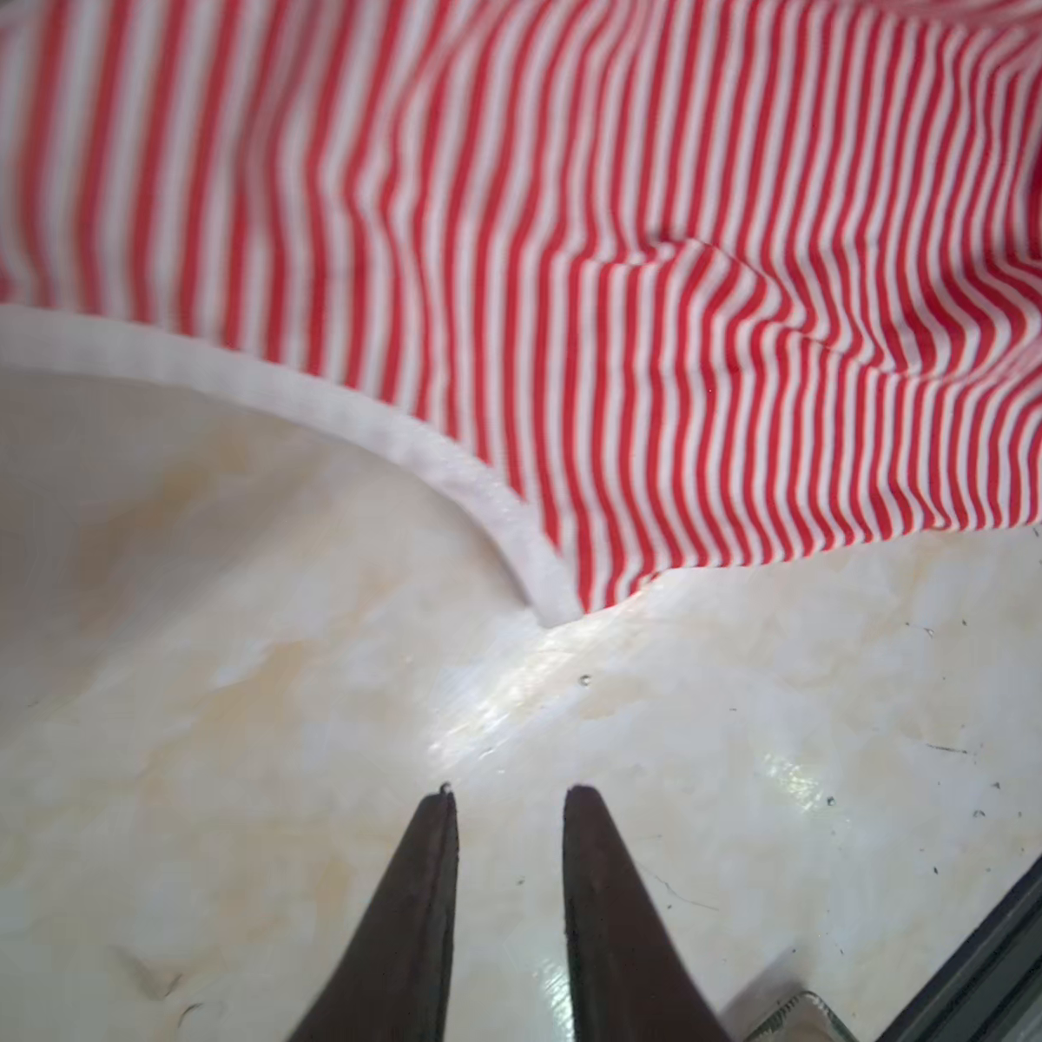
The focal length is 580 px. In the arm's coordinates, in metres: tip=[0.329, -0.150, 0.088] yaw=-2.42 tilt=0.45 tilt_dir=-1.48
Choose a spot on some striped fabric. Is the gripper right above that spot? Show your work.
Striped fabric: pixel (801, 276)
Going straight down, the gripper lands at: (419, 657)
Error right in the image ≈ 0.126 m
Error up in the image ≈ 0.109 m
Image right, in the arm's axes = (cos(yaw), sin(yaw)) = (cos(-2.42), sin(-2.42)) = (-0.751, -0.661)
Image up, in the arm's axes = (-sin(yaw), cos(yaw)) = (0.661, -0.751)
Move = error right × image right + error up × image up = 0.126 × (-0.751, -0.661) + 0.109 × (0.661, -0.751) = (-0.023, -0.165) m
Target = tip + move = (0.329, -0.150) + (-0.023, -0.165) = (0.306, -0.315) m
Length of the move = √((-0.023)² + (-0.165)²) = 0.167 m
Lined up (within 0.02 m)? 0.167 ≥ 0.02, so no
